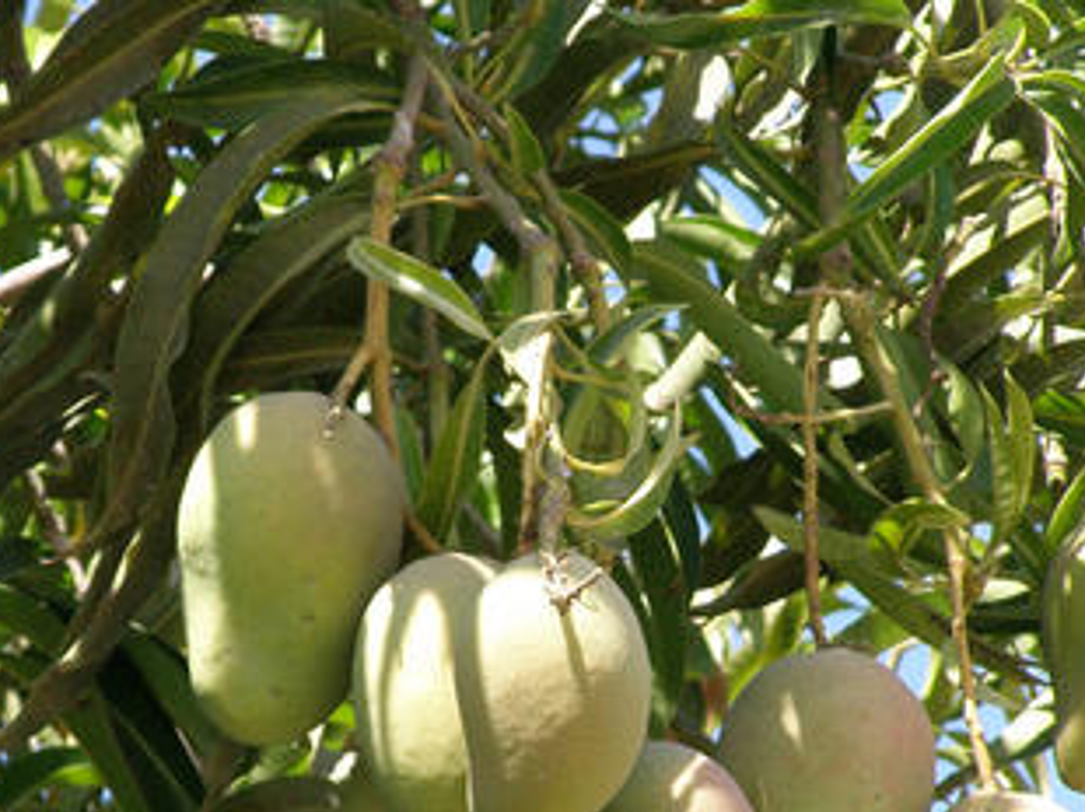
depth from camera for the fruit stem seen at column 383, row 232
Looks like 1.50 m.
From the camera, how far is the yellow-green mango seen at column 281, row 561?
It's 1.44 m away.
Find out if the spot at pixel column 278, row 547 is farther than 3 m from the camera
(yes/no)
no
